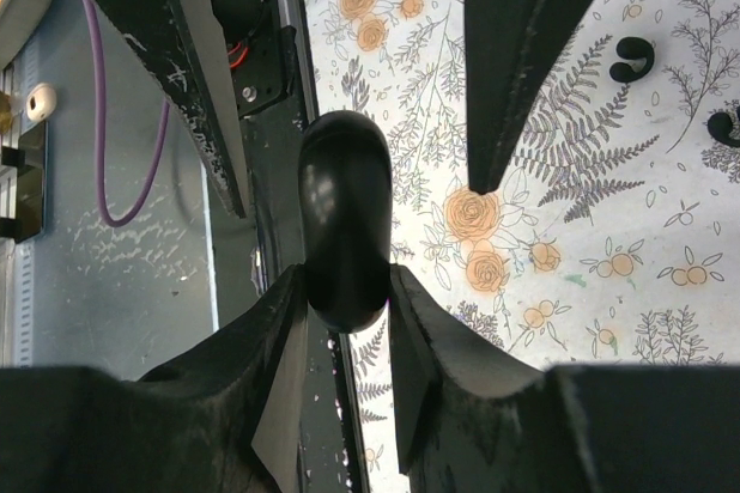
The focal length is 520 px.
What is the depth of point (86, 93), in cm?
66.8
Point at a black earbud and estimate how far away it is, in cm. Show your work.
Position in the image: (632, 47)
Edge pixels: (627, 83), (640, 38)
Size in the image = √((640 − 627)² + (83 − 38)²) = 47 px
Physical size ≈ 2.7 cm
Distance = focal length × physical size ÷ size in the image = 520 × 2.7 ÷ 47 = 29.9 cm
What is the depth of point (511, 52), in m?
0.12
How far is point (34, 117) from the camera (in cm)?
70.0
